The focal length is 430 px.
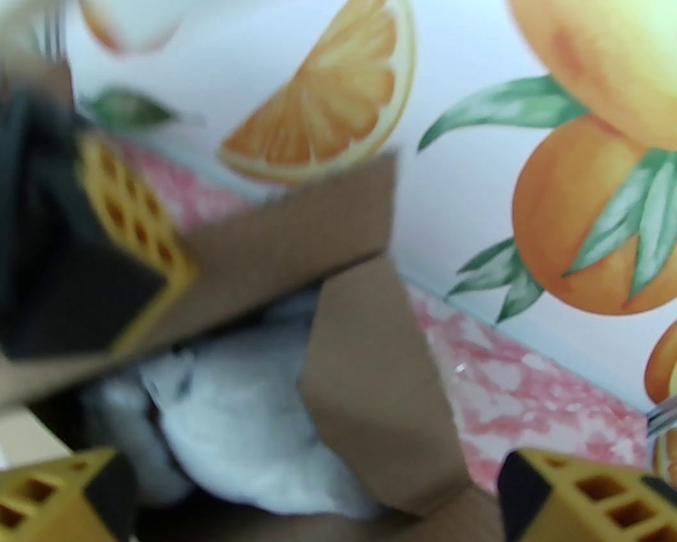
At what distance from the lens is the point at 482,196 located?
17.80 inches

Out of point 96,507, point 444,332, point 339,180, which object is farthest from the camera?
point 444,332

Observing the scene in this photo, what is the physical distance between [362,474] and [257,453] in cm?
6.6

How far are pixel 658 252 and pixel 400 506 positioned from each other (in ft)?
1.351

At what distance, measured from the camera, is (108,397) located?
8.04 inches

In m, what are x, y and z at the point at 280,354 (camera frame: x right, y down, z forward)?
(-0.029, 0.042, 0.211)

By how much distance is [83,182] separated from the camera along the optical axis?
0.276 feet

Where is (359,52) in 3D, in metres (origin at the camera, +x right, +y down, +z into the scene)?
(0.024, -0.228, 0.404)

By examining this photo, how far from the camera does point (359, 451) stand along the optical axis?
0.588 ft

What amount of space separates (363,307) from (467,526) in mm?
117

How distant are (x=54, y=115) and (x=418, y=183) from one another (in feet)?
1.426

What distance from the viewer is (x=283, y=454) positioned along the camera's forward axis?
21.7cm

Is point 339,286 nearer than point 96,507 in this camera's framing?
No

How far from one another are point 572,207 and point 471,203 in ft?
0.389

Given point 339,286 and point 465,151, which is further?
point 465,151

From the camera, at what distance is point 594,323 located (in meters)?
0.482

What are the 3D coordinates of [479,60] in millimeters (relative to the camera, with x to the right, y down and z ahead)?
(138, -202, 356)

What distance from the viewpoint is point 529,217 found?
1.446ft

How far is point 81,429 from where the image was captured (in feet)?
0.679

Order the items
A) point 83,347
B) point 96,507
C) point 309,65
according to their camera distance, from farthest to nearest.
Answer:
point 309,65
point 83,347
point 96,507

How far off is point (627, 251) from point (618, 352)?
6.83 inches

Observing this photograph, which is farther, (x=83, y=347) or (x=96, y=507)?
(x=83, y=347)

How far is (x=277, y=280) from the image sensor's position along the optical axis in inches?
7.16
